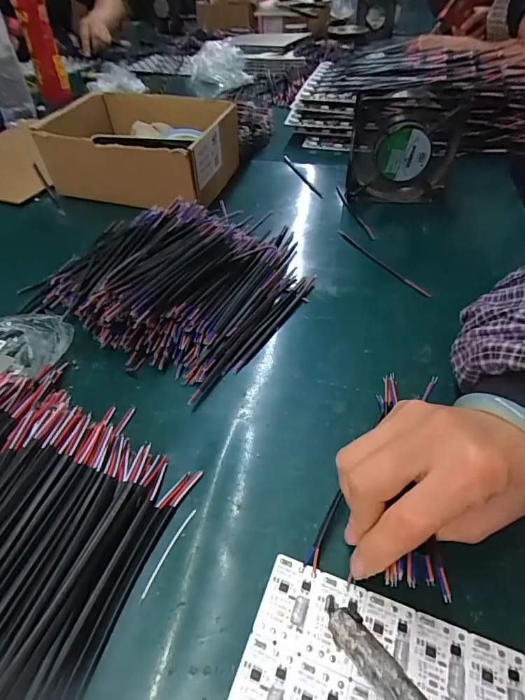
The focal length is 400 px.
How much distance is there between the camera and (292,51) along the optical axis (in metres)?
1.120

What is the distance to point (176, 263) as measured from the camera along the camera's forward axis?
36.3cm

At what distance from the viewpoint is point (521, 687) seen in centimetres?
18.7

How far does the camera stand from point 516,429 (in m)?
0.214

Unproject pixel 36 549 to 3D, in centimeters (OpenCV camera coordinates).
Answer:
(-12.0, 10.6, 21.4)

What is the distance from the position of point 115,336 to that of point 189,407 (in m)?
0.096

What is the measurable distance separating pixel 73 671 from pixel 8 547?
0.225ft

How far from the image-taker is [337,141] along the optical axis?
2.167 ft

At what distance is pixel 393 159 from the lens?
483 millimetres

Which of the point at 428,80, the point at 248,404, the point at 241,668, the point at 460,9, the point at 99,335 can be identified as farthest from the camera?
the point at 460,9

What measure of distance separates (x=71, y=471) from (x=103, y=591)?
0.069 metres

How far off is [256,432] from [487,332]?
17.3cm

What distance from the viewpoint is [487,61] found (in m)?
0.657

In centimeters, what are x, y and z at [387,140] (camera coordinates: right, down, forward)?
(14.6, -24.6, 47.1)

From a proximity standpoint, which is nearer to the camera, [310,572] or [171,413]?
[310,572]

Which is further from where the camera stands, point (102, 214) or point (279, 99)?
point (279, 99)

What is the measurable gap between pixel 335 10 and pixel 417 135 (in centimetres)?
184.7

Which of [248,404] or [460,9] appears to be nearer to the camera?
[248,404]

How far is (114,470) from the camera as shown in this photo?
25.5 centimetres

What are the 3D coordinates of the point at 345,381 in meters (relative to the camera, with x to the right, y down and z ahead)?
(0.067, 0.025, 0.323)

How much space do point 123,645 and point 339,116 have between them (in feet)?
2.356

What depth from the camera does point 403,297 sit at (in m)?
0.394

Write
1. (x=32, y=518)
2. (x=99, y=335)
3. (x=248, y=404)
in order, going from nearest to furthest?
(x=32, y=518) < (x=248, y=404) < (x=99, y=335)
